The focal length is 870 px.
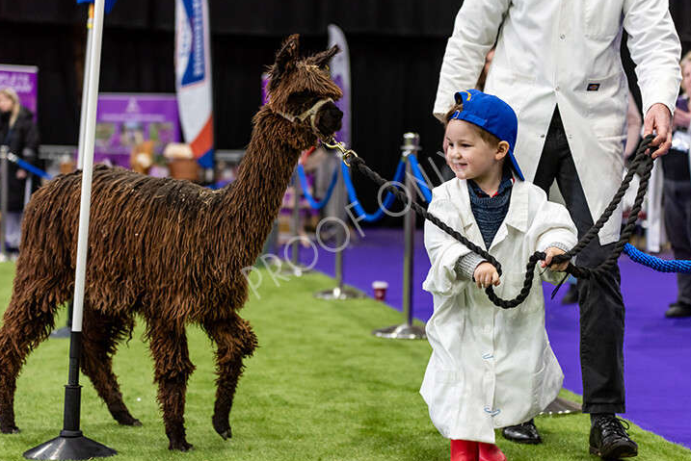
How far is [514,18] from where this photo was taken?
2957 millimetres

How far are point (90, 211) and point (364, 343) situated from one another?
8.26 ft

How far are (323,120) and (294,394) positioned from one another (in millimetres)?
1552

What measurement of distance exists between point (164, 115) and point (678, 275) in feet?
22.5

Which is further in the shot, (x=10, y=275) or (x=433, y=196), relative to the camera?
(x=10, y=275)

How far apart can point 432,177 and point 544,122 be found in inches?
415

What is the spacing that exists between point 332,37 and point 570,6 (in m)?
6.91

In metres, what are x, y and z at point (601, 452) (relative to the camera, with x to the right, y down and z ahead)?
(0.79, 0.69, 2.69)

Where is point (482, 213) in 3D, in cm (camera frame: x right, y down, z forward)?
(39, -5, 247)

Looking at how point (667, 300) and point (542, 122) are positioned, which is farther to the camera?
point (667, 300)

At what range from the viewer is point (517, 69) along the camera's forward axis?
2.94 m

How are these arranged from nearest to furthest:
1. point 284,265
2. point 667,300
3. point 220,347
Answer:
point 220,347 < point 667,300 < point 284,265

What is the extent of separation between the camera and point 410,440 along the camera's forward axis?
3.00 metres

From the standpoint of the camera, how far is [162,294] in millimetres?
2698

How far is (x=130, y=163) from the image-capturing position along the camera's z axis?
35.2 feet

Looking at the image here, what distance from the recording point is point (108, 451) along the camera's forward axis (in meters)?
2.72

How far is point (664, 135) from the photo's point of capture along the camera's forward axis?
8.18 ft

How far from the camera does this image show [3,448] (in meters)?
2.78

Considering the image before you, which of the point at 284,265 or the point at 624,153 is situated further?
the point at 284,265

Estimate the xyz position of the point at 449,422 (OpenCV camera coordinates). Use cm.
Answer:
(28, 52, 236)

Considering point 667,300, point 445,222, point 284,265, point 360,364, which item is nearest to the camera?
point 445,222

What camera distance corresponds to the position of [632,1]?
112 inches

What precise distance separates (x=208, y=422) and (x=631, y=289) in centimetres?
541
